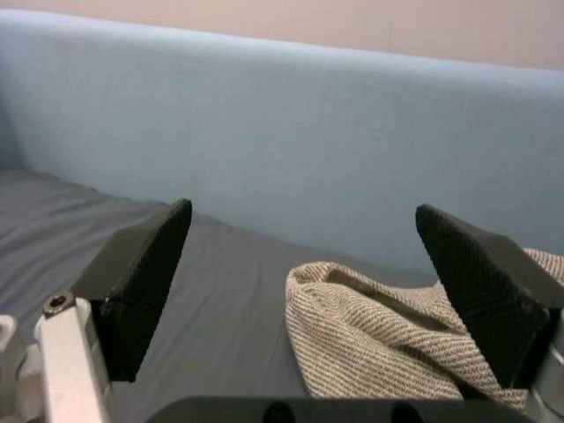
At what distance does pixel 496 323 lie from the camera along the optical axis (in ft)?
0.275

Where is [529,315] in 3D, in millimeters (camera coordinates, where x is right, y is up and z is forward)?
(65, -20, 74)

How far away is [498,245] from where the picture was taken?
0.092 metres

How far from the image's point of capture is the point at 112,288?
0.078 m

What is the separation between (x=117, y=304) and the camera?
0.076 metres

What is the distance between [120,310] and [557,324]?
113 millimetres

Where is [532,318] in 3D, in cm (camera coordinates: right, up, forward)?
(6.6, -2.0, 7.3)

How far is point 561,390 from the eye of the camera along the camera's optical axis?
0.069 meters

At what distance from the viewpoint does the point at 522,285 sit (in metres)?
0.077

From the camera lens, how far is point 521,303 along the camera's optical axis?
7.6 cm

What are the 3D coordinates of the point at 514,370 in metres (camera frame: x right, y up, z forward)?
(0.066, -0.033, 0.079)

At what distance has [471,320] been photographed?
9.4cm

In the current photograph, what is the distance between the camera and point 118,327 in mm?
76
